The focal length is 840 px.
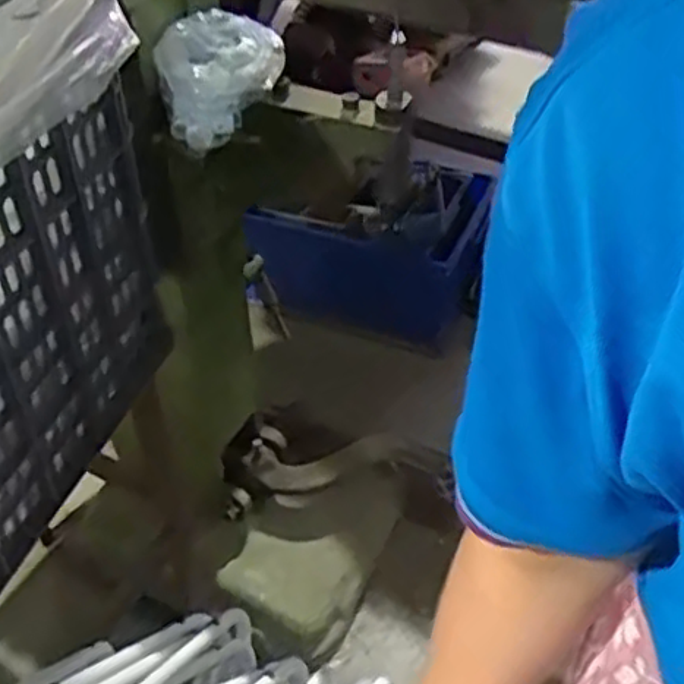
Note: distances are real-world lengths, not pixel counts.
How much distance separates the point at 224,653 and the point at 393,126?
0.608 metres

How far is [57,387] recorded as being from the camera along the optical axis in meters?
0.778

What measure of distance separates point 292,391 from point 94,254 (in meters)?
0.871

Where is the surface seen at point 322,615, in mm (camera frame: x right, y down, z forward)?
(-33, 480, 1474)

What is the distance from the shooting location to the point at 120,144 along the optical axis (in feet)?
2.595

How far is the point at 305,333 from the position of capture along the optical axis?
5.593 ft

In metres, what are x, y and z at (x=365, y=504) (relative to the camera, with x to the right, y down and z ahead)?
(0.043, 0.298, 1.544)

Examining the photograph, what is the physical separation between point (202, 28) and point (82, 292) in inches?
13.63

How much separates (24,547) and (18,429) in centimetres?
14.1

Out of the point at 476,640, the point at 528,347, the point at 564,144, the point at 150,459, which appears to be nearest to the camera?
the point at 564,144

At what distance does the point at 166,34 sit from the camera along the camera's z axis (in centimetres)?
90.8

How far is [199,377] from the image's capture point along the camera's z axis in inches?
54.06

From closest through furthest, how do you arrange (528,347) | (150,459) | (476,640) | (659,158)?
(659,158)
(528,347)
(476,640)
(150,459)

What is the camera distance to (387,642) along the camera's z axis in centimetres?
149.4

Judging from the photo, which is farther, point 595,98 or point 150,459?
point 150,459

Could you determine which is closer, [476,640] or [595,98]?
[595,98]

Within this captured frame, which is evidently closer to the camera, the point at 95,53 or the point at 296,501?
the point at 95,53

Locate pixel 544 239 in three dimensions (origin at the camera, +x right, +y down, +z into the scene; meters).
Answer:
(0.060, -0.030, 0.251)

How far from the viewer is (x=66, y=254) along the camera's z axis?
2.455ft

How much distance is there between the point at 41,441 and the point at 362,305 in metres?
1.069

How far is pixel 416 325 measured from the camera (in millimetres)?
1822

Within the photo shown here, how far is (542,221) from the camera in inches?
9.78

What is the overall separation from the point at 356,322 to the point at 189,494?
20.86 inches
